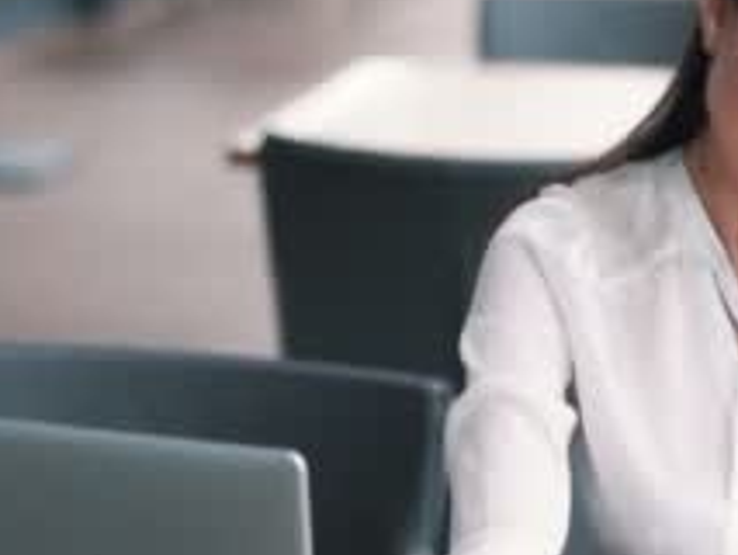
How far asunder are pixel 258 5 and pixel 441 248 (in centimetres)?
798

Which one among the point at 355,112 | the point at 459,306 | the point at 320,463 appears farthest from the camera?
the point at 355,112

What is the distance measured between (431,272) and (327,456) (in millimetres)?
817

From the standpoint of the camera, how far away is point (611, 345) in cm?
237

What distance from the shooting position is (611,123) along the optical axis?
14.4 ft

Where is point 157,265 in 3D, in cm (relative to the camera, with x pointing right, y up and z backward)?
(-46, 3, -717)

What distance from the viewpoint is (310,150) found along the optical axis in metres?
3.62

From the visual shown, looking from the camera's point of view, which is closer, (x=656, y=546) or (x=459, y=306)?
(x=656, y=546)

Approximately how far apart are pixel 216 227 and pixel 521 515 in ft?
17.7

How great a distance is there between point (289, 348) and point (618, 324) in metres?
1.41

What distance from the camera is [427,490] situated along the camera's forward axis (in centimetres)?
274

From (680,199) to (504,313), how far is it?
0.59ft

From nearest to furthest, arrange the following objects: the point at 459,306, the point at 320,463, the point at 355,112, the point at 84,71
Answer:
the point at 320,463
the point at 459,306
the point at 355,112
the point at 84,71

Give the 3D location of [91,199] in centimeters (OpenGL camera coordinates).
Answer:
(-68, 19, -796)

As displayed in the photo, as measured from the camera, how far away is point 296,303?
369 cm

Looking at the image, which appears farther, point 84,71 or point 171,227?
point 84,71

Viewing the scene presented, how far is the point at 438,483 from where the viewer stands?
2766 mm

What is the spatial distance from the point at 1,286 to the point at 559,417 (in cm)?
475

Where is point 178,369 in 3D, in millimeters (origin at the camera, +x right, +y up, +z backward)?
(-164, -79, -2806)

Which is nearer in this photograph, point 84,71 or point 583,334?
point 583,334

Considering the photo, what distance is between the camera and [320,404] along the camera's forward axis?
9.14ft

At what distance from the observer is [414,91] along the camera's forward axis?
4.65 meters

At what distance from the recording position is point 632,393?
237cm
